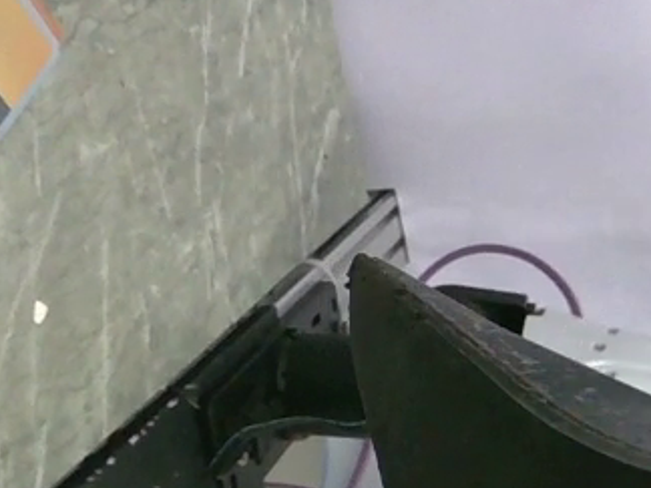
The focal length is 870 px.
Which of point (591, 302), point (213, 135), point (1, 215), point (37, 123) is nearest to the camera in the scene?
point (1, 215)

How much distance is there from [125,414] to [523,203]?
45.7cm

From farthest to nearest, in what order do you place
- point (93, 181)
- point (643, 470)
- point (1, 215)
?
point (93, 181) > point (1, 215) > point (643, 470)

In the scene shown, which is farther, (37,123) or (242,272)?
(242,272)

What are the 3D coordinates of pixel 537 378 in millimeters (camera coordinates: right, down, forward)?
(21, 14, 99)

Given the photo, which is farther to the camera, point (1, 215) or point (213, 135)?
point (213, 135)

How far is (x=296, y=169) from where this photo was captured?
0.624m

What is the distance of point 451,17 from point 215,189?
0.322 m

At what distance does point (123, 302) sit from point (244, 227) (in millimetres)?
138

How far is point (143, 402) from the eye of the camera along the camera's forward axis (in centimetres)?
43.4

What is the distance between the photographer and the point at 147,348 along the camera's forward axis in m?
0.439

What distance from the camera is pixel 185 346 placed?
0.472 metres

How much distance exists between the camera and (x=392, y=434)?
13.1 centimetres

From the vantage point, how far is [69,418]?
0.379 m

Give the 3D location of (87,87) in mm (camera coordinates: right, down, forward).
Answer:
(-114, -75, 403)

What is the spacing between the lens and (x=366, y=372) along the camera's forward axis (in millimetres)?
144

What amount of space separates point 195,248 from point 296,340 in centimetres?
10.1

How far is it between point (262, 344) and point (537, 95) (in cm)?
33.9

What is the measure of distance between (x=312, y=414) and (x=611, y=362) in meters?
0.165

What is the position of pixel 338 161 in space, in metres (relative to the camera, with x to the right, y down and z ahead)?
(0.008, -0.066, 0.702)

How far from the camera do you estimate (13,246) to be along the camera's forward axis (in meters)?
0.350

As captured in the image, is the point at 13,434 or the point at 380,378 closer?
the point at 380,378

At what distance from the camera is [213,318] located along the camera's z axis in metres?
0.506
